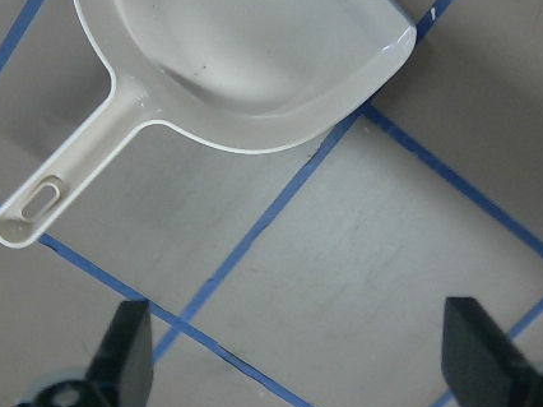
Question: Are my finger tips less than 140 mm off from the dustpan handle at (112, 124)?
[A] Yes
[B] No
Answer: B

